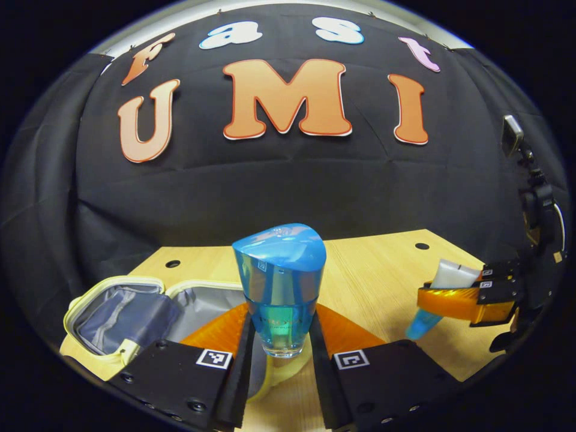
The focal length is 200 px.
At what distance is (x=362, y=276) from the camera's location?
1.530 feet

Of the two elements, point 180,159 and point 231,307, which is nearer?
point 231,307

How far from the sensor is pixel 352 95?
46.6 centimetres

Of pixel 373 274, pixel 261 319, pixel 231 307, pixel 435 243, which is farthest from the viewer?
pixel 435 243

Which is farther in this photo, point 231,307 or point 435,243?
point 435,243

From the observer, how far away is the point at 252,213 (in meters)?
0.641

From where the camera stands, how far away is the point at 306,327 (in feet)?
0.368

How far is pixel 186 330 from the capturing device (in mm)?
296

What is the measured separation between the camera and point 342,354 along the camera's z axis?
0.212ft

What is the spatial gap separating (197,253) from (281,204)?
0.383 meters

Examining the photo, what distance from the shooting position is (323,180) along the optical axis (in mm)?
595

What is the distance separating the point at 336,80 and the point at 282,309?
2.135 feet

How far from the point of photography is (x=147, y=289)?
0.347 metres

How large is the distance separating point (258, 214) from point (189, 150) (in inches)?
13.46

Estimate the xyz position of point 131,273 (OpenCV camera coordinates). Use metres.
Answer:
(-0.552, 0.228, 0.479)

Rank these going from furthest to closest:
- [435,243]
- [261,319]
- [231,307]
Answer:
[435,243] → [231,307] → [261,319]

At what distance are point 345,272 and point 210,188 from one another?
0.516 meters

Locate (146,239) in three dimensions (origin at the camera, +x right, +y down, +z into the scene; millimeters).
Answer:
(-631, 113, 685)

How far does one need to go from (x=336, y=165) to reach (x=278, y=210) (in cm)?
25.5

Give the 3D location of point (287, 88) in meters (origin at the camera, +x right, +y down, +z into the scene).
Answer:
(0.003, -0.432, 0.454)

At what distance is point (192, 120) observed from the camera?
0.491 m

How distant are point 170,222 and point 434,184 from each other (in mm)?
1049

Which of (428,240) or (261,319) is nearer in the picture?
(261,319)
